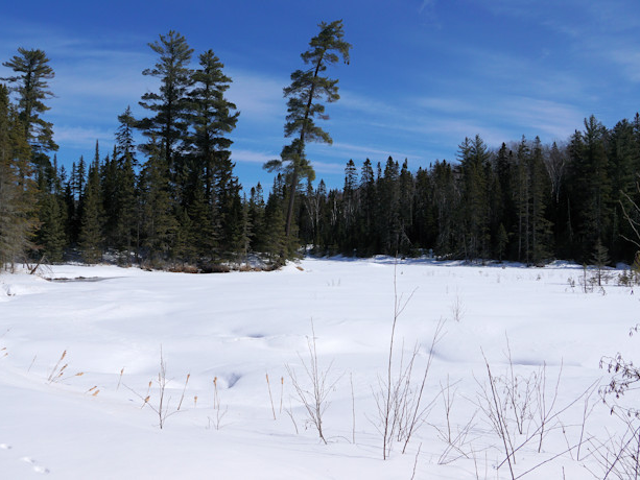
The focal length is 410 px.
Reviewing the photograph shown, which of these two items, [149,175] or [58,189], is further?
[58,189]

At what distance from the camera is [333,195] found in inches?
2877

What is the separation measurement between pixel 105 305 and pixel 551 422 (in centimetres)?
850

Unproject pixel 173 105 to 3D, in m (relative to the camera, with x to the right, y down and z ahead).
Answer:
(-10.53, -9.65, 28.74)

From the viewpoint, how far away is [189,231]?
27.2 meters

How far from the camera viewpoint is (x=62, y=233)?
29175 millimetres

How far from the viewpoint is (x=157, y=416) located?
2862 mm

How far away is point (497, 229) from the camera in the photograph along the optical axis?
43.4 meters

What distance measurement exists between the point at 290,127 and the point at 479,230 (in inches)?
1018

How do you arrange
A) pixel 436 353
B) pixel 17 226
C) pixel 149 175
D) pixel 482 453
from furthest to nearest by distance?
pixel 149 175
pixel 17 226
pixel 436 353
pixel 482 453

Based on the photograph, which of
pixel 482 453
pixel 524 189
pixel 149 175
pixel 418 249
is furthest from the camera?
pixel 418 249

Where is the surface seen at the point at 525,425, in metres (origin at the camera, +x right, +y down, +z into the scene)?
(1.60, 1.45, 3.32)

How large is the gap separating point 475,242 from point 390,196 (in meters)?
12.9

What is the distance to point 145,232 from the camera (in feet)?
88.9

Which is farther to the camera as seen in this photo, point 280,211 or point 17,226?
point 280,211

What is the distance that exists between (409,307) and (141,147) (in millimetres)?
27162

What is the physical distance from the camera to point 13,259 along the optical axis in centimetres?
1996

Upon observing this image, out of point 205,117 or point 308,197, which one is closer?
point 205,117

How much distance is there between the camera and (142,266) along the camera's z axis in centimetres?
2576

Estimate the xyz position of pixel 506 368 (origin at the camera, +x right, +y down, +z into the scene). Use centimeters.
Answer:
(202, 140, 460)

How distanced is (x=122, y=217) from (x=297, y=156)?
44.9 ft

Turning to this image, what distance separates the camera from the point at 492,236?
4398cm

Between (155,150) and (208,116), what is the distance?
15.7ft
